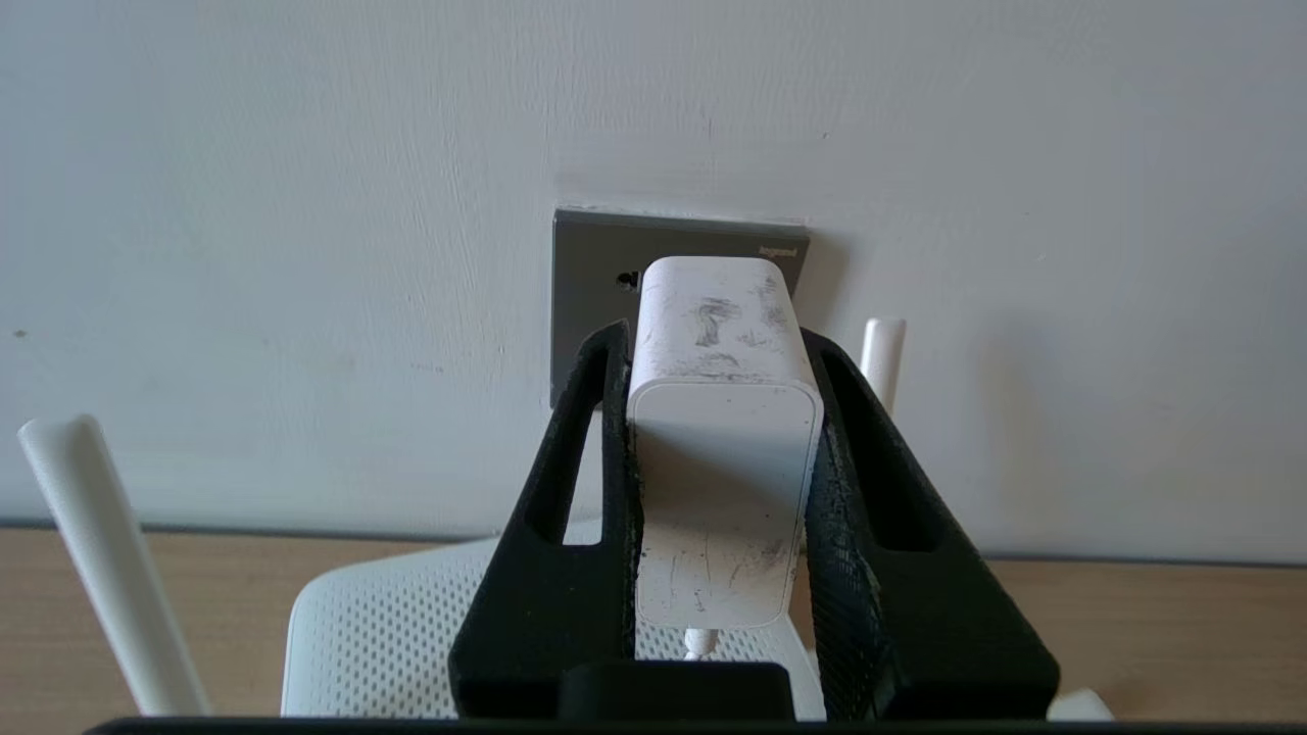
[request] Would the adapter make it through a 2 inches-wide passage?
[reply] yes
[request] Tell me the distance between the wall socket and the adapter.
[reply] 6.0 inches
[request] Give the depth of the wall socket relative to the camera.
[reply] 9.4 inches
[request] Longest side of the adapter — how long?
[reply] 2.7 inches
